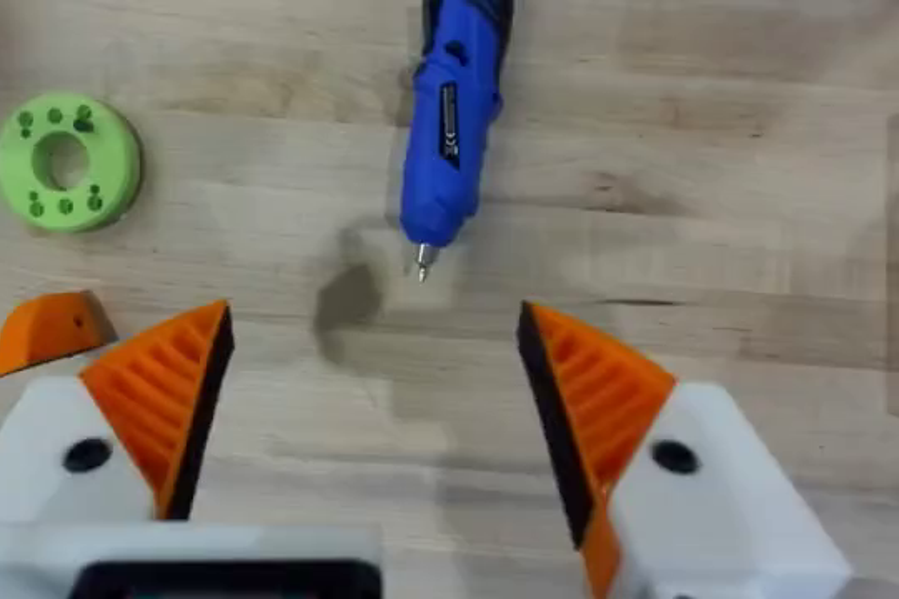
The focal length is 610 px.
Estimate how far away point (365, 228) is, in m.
0.41
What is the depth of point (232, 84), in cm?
40.5
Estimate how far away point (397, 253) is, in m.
0.41
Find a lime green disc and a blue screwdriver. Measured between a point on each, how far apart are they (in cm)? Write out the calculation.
Lime green disc: pixel (57, 115), depth ≈ 39.5 cm
Blue screwdriver: pixel (463, 24), depth ≈ 36.2 cm
Offset across the image ≈ 26.3 cm
Depth offset = 39.5 - 36.2 = 3.3 cm
Total distance = √(offset across the image² + depth offset²) = √(26.3² + 3.3²) = 26.5 cm
